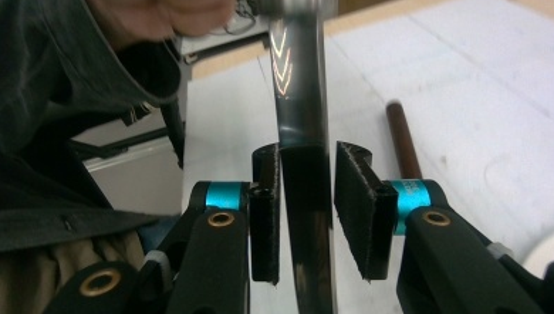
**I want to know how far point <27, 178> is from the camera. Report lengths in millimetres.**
Approximately 379mm.

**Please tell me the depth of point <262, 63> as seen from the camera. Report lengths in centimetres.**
Approximately 49.5cm.

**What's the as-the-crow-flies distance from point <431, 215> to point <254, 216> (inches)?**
Approximately 1.6in.

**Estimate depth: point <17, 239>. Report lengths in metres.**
Approximately 0.292m.

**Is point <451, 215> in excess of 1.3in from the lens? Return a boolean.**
True

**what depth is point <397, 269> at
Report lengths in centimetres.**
Approximately 22.8cm.

